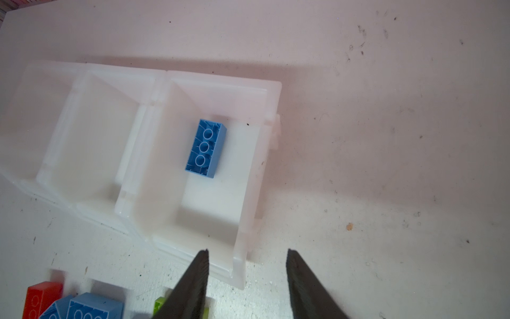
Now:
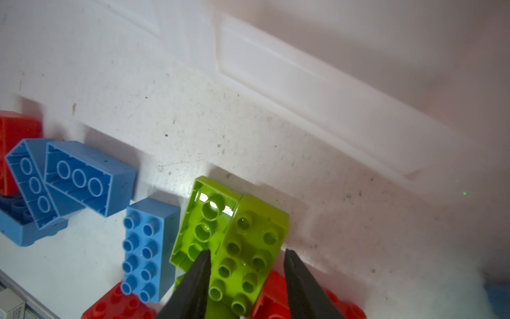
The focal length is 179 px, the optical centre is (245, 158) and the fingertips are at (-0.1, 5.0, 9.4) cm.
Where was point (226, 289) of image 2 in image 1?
out of view
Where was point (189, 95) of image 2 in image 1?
[151, 250]
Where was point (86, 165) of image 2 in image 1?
[93, 309]
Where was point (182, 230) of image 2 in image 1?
out of view
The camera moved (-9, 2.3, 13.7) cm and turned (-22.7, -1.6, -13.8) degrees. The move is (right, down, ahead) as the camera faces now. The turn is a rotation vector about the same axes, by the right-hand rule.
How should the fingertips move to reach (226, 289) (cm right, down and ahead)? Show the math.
Match in image 1: out of view, so can't triangulate
Estimated depth: about 11.1 cm
Right of the camera: about -1.2 cm
Down from the camera: about 7.6 cm
From the fingertips = (right, down, depth) - fingertips = (-1.2, 7.6, 11.1) - (-0.1, 5.0, 9.4) = (-1.1, 2.6, 1.7) cm
Is that point where the fingertips would close? no
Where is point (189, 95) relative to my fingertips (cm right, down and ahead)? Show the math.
Match in image 1: (151, 250)
Lens distortion: small, but non-square pixels can throw off triangulation
Estimated depth: about 12.3 cm
Right of the camera: about -3.8 cm
Down from the camera: about -4.1 cm
From the fingertips = (right, down, depth) - fingertips = (-3.8, -4.1, 12.3) - (-0.1, 5.0, 9.4) = (-3.7, -9.1, 2.9) cm
Is that point where the fingertips would close? no
